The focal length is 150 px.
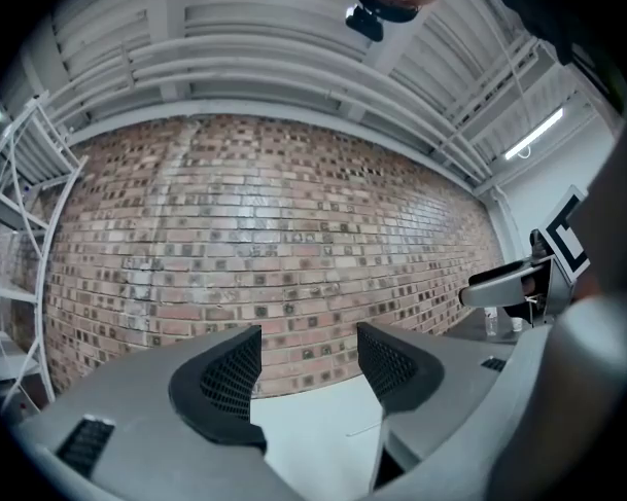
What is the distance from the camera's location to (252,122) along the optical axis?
0.86 metres

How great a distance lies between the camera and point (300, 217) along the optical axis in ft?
2.41

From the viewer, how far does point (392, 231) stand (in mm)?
903

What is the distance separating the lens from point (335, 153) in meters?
0.98

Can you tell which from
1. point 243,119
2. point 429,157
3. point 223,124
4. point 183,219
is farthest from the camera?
point 429,157

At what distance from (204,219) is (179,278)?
0.870ft

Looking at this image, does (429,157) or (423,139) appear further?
(429,157)

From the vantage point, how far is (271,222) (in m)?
0.68

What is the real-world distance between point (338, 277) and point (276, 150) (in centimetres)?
81.1

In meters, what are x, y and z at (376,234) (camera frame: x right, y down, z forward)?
(0.360, -0.095, 0.852)

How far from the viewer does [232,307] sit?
52.9 cm

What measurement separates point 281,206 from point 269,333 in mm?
561

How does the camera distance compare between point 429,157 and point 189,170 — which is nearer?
point 189,170

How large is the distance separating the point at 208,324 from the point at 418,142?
2.87 metres

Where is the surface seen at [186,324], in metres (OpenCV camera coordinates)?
(-0.471, 0.277, 0.453)

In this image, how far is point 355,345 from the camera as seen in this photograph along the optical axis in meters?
0.62

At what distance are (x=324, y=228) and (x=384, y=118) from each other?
5.760 ft

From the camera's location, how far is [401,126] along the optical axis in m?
1.15

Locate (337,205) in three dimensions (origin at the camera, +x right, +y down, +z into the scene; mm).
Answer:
(130, -249, 827)

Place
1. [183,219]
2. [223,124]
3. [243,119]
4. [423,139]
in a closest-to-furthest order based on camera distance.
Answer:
[183,219]
[223,124]
[243,119]
[423,139]

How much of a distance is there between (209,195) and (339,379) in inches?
39.58

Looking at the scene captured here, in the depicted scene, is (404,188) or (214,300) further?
(404,188)

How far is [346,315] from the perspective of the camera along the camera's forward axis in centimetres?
65.3
